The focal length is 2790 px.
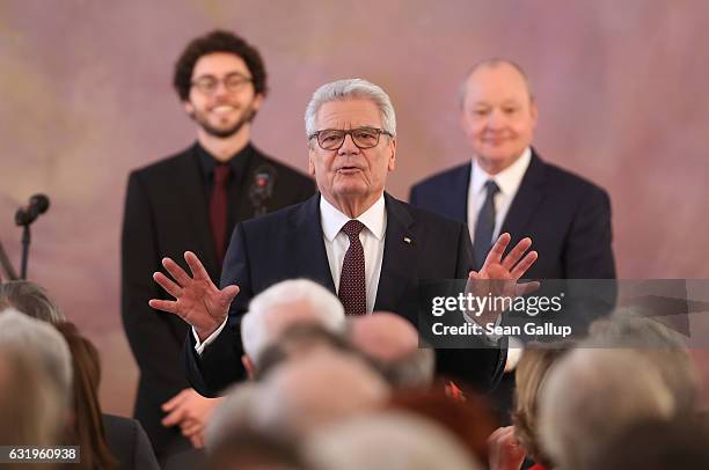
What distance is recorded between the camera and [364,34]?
14.6m

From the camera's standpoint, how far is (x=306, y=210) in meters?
7.17

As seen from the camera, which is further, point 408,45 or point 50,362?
point 408,45

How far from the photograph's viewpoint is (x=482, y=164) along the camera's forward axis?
35.8 feet

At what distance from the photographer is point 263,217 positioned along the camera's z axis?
717 cm

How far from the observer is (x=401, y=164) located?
575 inches

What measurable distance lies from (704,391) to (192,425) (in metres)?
5.30

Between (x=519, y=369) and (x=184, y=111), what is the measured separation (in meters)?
9.07

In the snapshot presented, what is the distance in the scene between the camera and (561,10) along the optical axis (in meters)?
14.5

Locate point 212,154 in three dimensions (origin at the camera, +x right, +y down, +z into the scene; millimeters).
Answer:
(-581, -329, 11414)

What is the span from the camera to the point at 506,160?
35.6 ft

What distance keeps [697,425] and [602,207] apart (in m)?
6.86

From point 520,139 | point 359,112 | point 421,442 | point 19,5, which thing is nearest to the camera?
point 421,442

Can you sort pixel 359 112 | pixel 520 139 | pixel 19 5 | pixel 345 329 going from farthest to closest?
pixel 19 5
pixel 520 139
pixel 359 112
pixel 345 329

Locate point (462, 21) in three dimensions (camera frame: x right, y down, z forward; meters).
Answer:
(0.56, -1.11, 14.51)

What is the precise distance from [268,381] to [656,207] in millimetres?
10743

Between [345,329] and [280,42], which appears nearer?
[345,329]

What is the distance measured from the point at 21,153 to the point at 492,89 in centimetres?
384

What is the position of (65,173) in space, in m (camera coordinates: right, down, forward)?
(-1.50, -0.32, 14.43)

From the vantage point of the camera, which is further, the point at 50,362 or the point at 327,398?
the point at 50,362

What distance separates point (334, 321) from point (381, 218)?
2.66 meters

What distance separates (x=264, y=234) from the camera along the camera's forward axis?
7.00 meters

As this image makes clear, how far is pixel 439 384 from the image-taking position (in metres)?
4.61
